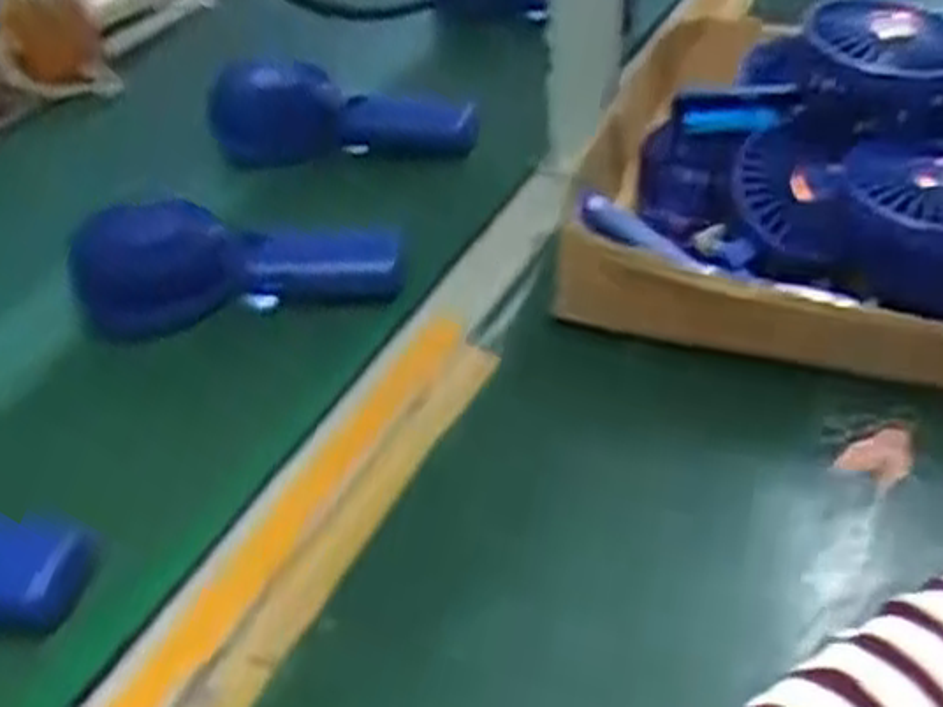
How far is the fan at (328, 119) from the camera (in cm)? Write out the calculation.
Opposite edges: (207, 113), (477, 114)
Real size ≈ 19.3 cm
Size in pixels = sqrt((477 - 207)^2 + (114 - 113)^2) = 270 px
Focal length ≈ 1200 px
Depth = focal length * real size / size in pixels = 1200 * 19.3 / 270 = 85.8 cm
